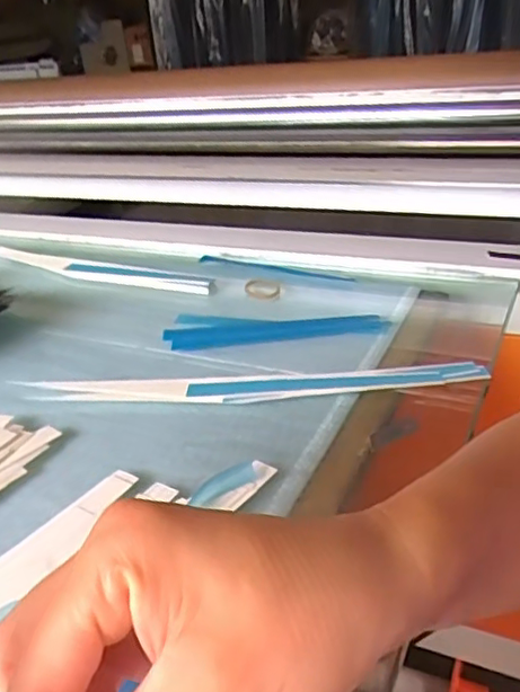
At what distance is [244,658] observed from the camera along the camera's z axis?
0.17 m

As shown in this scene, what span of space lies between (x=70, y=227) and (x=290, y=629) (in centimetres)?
99.6

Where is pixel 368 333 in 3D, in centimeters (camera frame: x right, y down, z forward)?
(10.5, -1.3, 63.9)

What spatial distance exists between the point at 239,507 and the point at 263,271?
437mm

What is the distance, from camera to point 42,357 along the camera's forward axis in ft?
2.15

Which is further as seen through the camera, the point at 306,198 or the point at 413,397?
the point at 306,198

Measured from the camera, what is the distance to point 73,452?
509 millimetres

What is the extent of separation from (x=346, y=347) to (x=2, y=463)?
0.31 meters

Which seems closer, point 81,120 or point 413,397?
point 413,397

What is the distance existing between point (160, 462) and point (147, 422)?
0.06 meters

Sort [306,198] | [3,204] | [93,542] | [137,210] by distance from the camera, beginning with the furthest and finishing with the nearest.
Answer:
[3,204] → [137,210] → [306,198] → [93,542]

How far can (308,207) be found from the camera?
849 mm

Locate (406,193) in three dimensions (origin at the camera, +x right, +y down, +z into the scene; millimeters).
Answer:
(171, -178, 761)

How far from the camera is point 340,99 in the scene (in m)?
0.76

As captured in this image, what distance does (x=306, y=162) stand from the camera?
851mm

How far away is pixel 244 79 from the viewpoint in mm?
843

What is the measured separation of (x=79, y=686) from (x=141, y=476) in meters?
0.30

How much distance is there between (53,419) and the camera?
0.56m

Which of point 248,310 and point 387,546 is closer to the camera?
point 387,546

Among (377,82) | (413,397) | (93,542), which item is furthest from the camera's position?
(377,82)

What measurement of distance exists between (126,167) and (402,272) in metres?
0.42

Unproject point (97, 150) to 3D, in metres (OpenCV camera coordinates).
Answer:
(-0.236, -0.285, 0.954)

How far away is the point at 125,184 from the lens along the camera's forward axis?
0.97 meters
